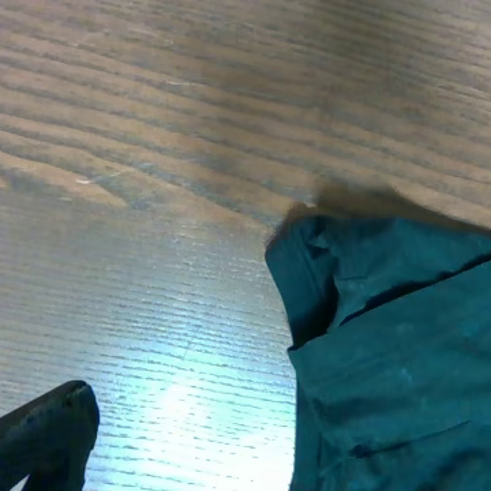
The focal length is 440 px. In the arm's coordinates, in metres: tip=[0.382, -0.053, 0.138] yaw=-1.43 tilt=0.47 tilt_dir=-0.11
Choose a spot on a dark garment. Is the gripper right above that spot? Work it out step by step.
Dark garment: pixel (438, 313)
Going straight down, the gripper lands at: (270, 308)
Error right in the picture ≈ 0.085 m
Error up in the picture ≈ 0.000 m
Picture right, in the arm's axes = (cos(yaw), sin(yaw)) = (cos(-1.43), sin(-1.43)) = (0.140, -0.990)
Picture up, in the arm's axes = (-sin(yaw), cos(yaw)) = (0.990, 0.140)
Move = error right × picture right + error up × picture up = 0.085 × (0.140, -0.990) + 0.000 × (0.990, 0.140) = (0.012, -0.084) m
Goal = tip + move = (0.382, -0.053) + (0.012, -0.084) = (0.394, -0.137) m
Distance to move = √(0.012² + (-0.084)²) = 0.085 m
Lined up (within 0.02 m)? 0.085 ≥ 0.02, so no
